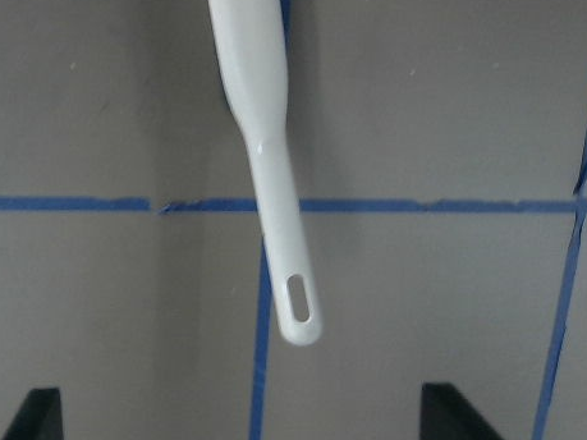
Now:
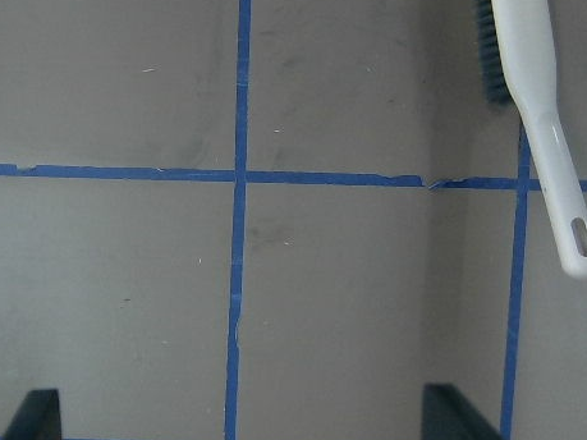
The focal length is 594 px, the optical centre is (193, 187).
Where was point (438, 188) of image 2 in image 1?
[168, 212]
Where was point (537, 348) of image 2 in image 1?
[285, 384]
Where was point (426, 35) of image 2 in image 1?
[147, 19]
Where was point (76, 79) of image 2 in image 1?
out of view
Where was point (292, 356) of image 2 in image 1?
[0, 409]
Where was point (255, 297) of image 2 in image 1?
out of view
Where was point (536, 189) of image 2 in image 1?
hidden
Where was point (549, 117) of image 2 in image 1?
[274, 144]
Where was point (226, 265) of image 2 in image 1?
out of view
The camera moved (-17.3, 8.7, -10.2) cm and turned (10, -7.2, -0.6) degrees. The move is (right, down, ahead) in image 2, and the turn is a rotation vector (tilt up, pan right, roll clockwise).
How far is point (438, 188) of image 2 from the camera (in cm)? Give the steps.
Same point in image 1: (168, 212)
Lens distortion: small
Without the rotation = (168, 212) rotated by (-10, 7.2, 0.6) degrees = (242, 318)
Parallax in x = 242 - 438 = -196 px
Pixels from centre = 242 - 193 = 49 px
Depth = (focal length · move right - pixels from centre · move ahead) / parallax = (594 · (-17.3) - 49 · (-10.2)) / (-196) = (-10276.2 - (-499.8)) / (-196) = -9776.4 / (-196) = 49.9 cm
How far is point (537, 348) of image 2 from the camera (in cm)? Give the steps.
Same point in image 1: (285, 384)
Lens distortion: small
Without the rotation = (285, 384) rotated by (-10, 7.2, 0.6) degrees = (371, 517)
Parallax in y = 517 - 348 = 169 px
Pixels from centre = 517 - 187 = 330 px
Depth = (focal length · move down - pixels from centre · move ahead) / parallax = (594 · 8.7 - 330 · (-10.2)) / 169 = (5167.8 - (-3366)) / 169 = 8533.8 / 169 = 50.5 cm
